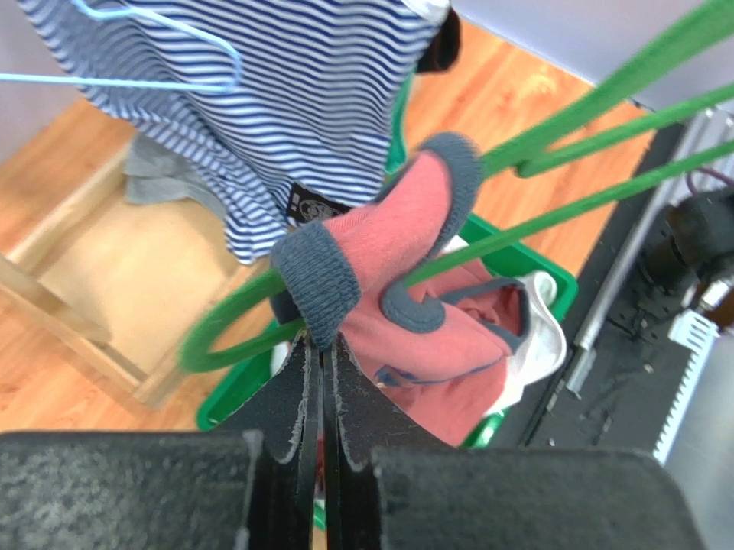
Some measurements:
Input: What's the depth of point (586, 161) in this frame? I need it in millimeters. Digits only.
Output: 722
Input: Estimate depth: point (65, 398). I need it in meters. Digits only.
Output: 0.519
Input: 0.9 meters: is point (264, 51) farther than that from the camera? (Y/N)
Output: N.
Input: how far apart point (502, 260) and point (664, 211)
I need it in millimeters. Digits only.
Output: 255
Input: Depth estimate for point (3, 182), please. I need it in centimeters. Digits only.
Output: 61.5
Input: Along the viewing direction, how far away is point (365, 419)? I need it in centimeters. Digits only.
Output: 8.1
